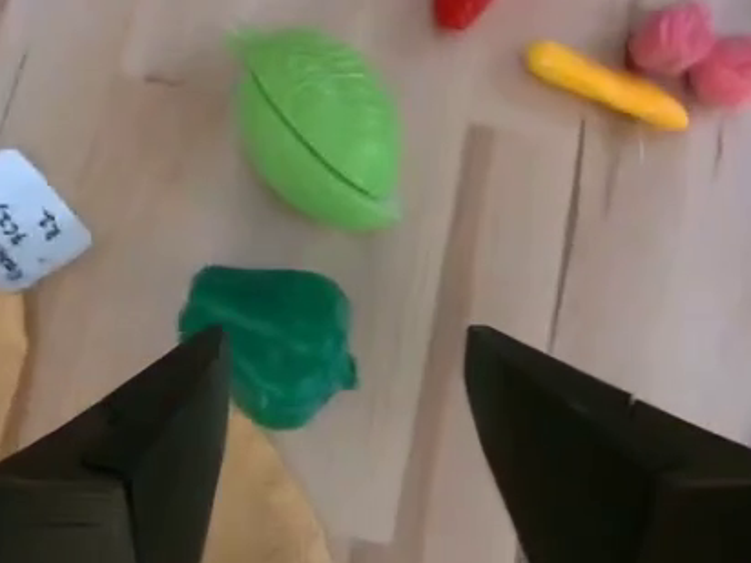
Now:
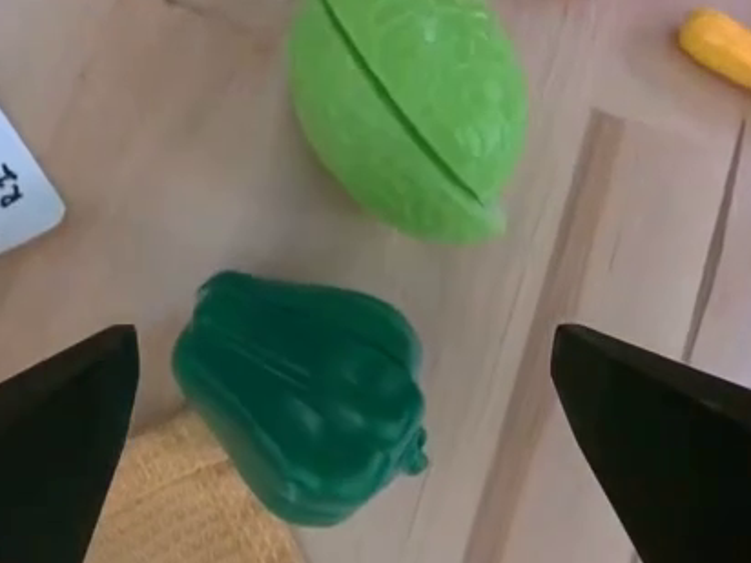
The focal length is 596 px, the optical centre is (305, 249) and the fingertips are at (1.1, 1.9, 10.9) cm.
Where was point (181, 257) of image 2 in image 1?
[177, 260]
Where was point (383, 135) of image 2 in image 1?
[303, 165]
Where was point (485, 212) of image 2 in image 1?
[383, 208]
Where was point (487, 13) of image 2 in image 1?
[365, 73]
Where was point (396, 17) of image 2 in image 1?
[301, 83]
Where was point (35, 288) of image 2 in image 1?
[75, 294]
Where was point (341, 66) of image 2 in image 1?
[269, 119]
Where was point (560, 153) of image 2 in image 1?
[448, 159]
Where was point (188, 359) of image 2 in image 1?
[189, 325]
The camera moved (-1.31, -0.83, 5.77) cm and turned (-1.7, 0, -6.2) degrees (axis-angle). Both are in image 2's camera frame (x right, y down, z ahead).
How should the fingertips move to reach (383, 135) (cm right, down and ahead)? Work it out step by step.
Match in image 1: (303, 165)
Lens distortion: small
With the camera's turn undone = (303, 165) rotated by (1.7, 0, 6.2) degrees = (313, 147)
Disparity in x = 313 - 383 = -70 px
Pixels from centre = 313 - 305 = 8 px
Depth = (focal length · move right - pixels from centre · move ahead) / disparity = (596 · (-1.31) - 8 · 5.77) / (-70) = (-780.76 - 46.16) / (-70) = -826.92 / (-70) = 11.8 cm
Right of the camera = (x - centre x) · depth / focal length = (383 - 305) · 11.8 / 596 = 1.5 cm
Down from the camera = (y - centre y) · depth / focal length = (135 - 249) · 11.8 / 596 = -2.3 cm
Offset = (right, down, depth) - fingertips = (1.5, -2.3, 11.8) - (1.1, 1.9, 10.9) = (0.4, -4.2, 0.9) cm
Between the fingers? no
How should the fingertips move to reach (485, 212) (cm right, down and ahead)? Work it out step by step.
Match in image 1: (383, 208)
Lens distortion: small
With the camera's turn undone = (383, 208) rotated by (1.7, 0, 6.2) degrees = (388, 199)
Disparity in x = 388 - 485 = -97 px
Pixels from centre = 388 - 305 = 83 px
Depth = (focal length · move right - pixels from centre · move ahead) / disparity = (596 · (-1.31) - 83 · 5.77) / (-97) = (-780.76 - 478.91) / (-97) = -1259.67 / (-97) = 13.0 cm
Right of the camera = (x - centre x) · depth / focal length = (485 - 305) · 13.0 / 596 = 3.9 cm
Down from the camera = (y - centre y) · depth / focal length = (212 - 249) · 13.0 / 596 = -0.8 cm
Offset = (right, down, depth) - fingertips = (3.9, -0.8, 13.0) - (1.1, 1.9, 10.9) = (2.8, -2.7, 2.1) cm
Between the fingers? no
